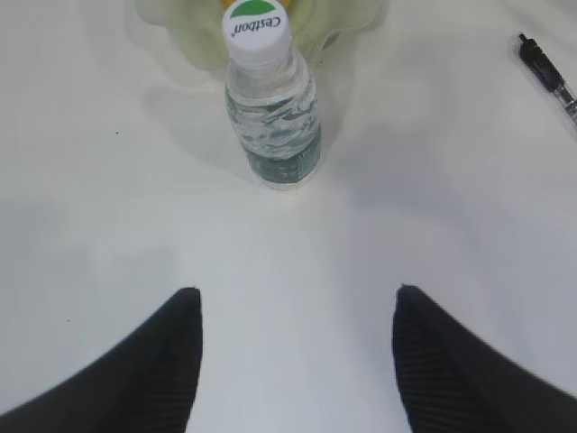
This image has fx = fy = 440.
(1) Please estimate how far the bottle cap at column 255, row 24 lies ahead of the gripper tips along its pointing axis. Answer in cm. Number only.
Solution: 12.1
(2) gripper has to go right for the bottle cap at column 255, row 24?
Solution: no
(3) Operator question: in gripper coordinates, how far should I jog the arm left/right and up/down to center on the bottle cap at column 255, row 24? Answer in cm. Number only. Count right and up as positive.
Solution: (-1.9, 7.5)
